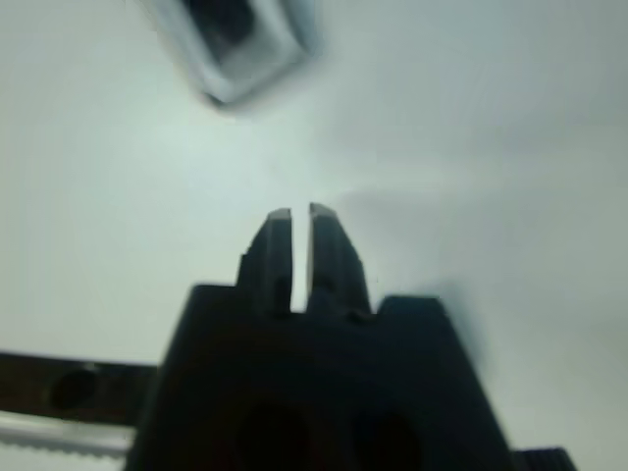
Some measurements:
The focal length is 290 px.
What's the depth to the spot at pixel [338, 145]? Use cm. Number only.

14.0

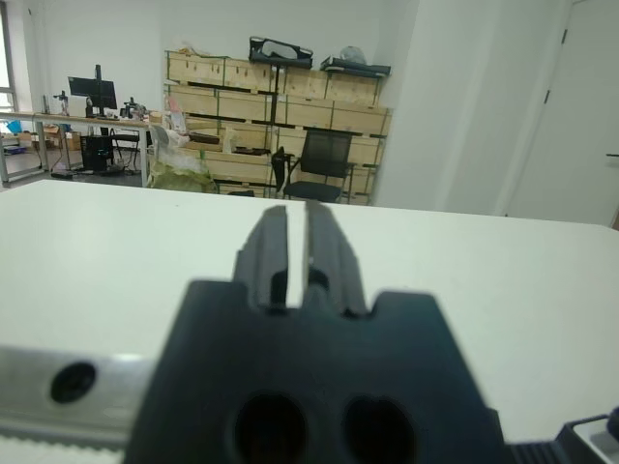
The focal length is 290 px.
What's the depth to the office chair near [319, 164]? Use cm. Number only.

253.4

